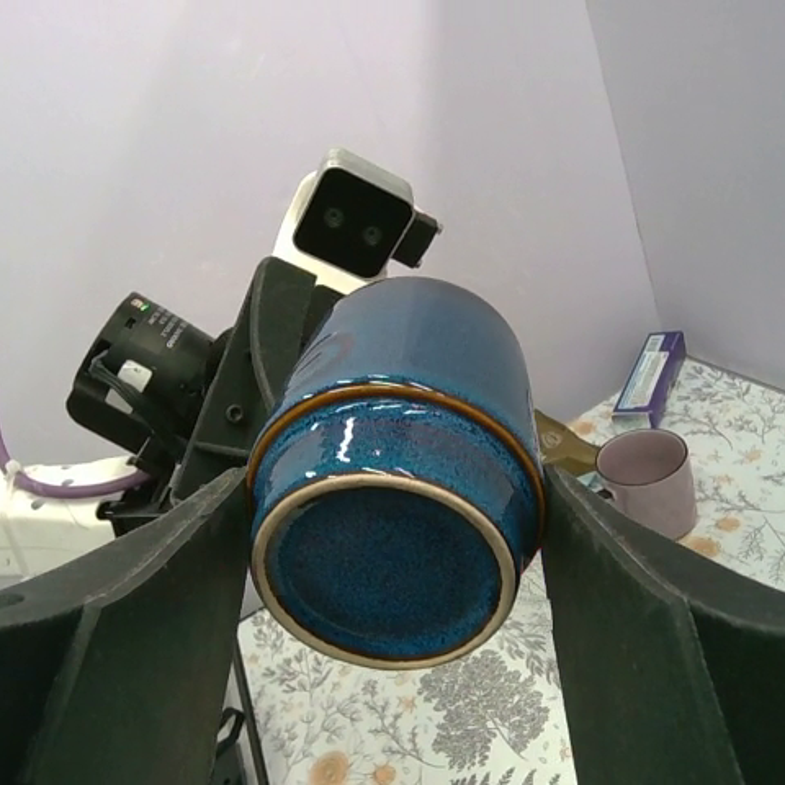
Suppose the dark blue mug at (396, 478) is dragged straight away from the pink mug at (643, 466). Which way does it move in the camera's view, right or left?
left
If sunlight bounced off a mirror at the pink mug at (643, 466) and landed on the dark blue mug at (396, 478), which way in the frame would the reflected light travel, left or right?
left
